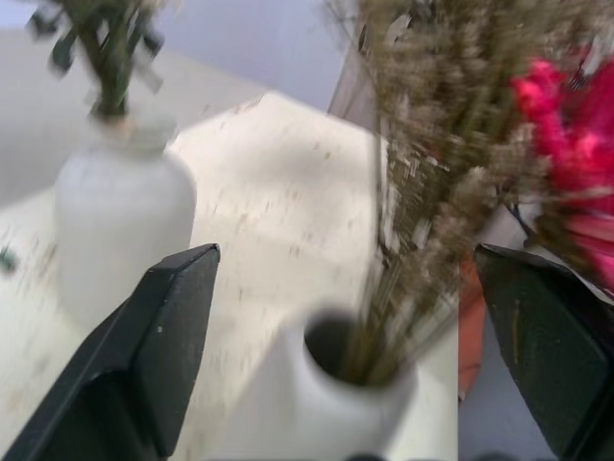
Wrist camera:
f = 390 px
point (86, 13) camera depth (centimetres):
16
point (265, 271) camera depth (centimetres):
35
point (96, 204) camera depth (centimetres):
20
point (308, 199) camera depth (centimetres):
47
